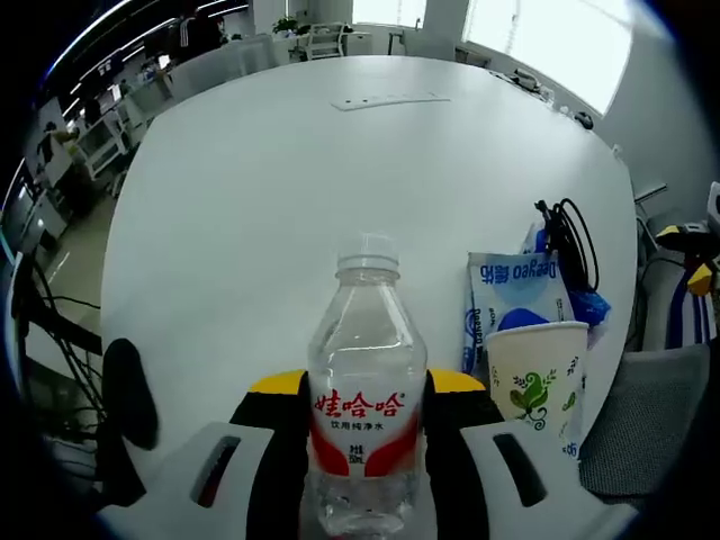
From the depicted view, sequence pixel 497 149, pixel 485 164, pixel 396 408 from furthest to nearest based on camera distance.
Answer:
pixel 497 149 → pixel 485 164 → pixel 396 408

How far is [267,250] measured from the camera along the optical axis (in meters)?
0.19

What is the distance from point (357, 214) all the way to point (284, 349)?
0.14 m

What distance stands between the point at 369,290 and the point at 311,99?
0.46m

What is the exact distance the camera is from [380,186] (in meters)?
0.24

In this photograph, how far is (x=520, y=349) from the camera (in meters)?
0.10

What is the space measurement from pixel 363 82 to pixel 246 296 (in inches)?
21.95

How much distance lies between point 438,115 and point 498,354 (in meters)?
0.43

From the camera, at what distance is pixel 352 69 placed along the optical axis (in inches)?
21.29

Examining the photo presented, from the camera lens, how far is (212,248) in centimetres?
19.2

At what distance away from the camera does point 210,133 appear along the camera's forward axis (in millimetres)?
312

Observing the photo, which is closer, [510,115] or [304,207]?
[304,207]

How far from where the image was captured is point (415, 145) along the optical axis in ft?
0.96

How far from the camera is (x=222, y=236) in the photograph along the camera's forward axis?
7.83 inches

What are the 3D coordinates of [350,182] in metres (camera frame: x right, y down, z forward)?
(-0.019, -0.091, 0.243)

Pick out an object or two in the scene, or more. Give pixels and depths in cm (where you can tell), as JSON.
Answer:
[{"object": "clear water bottle", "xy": [366, 371]}, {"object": "paper cup", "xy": [534, 377], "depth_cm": 9.1}, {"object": "black armrest", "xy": [124, 394]}, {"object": "black coiled cable", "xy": [568, 231]}, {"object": "blue-and-white packet", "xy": [516, 295], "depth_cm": 17.5}, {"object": "grey chair seat", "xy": [630, 422]}]

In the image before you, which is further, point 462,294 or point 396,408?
point 462,294

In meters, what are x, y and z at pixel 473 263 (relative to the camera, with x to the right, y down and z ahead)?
(0.085, -0.004, 0.180)
